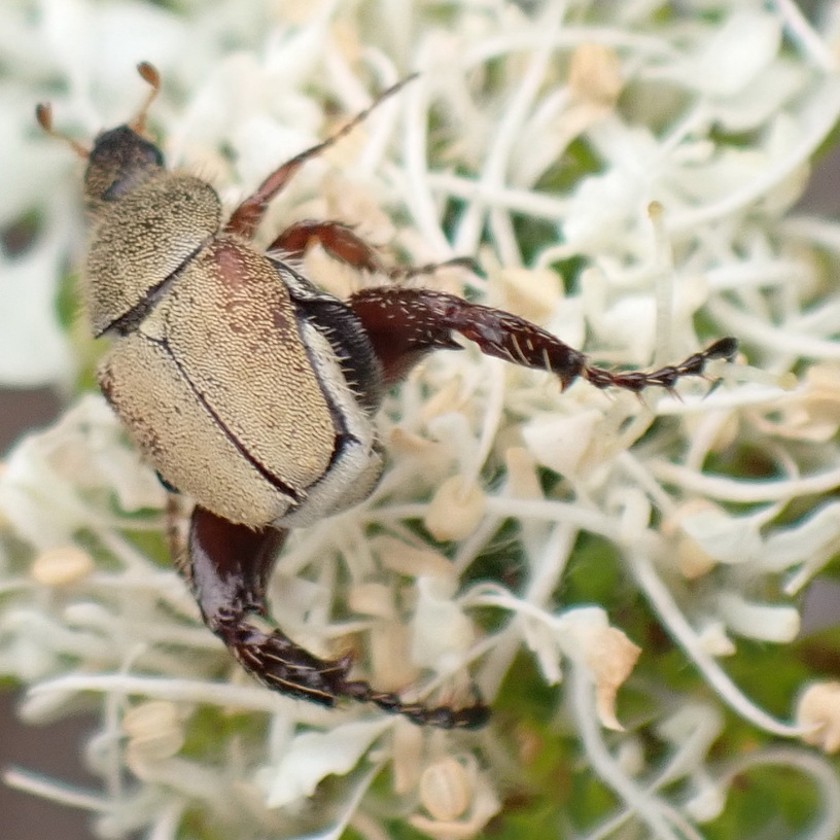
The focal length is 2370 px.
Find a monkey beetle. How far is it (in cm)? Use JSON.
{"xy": [268, 380], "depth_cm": 3.5}
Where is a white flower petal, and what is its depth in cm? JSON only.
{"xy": [16, 323], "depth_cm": 4.6}
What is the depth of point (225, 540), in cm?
3.7
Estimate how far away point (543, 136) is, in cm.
4.0
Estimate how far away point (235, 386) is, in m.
0.035
